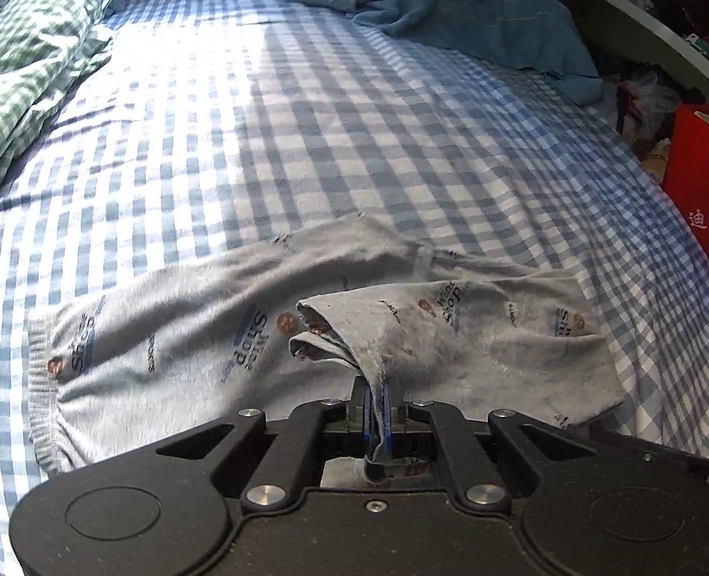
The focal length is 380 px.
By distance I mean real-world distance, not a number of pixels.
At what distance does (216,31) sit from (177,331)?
24.30 inches

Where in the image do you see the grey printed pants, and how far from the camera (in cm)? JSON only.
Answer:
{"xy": [181, 347], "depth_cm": 24.3}

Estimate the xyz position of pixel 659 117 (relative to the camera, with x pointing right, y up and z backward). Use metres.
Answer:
(0.900, 0.527, -0.753)

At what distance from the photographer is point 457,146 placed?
49.0 cm

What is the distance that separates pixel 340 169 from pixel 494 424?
35.8 cm

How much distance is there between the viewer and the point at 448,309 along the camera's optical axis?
0.293 metres

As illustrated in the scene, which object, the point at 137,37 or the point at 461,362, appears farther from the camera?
the point at 137,37

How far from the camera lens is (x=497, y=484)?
0.197ft

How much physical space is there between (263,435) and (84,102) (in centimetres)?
56.6

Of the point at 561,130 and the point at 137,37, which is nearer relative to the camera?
the point at 137,37

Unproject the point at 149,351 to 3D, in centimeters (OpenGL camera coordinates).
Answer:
(-14.6, -4.4, -23.5)

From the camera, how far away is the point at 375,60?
1.939ft

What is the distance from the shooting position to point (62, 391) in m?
0.202

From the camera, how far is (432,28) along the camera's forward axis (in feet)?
2.435

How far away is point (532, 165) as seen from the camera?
51.7cm

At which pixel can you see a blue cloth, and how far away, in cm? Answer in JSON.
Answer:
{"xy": [453, 5], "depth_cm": 80.0}

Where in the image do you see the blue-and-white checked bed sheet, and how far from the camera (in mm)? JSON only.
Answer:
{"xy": [352, 116], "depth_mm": 466}

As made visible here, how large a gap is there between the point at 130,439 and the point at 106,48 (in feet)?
2.162

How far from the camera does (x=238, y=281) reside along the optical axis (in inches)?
10.77

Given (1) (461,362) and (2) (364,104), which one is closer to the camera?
(1) (461,362)

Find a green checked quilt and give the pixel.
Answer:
[26, 51]
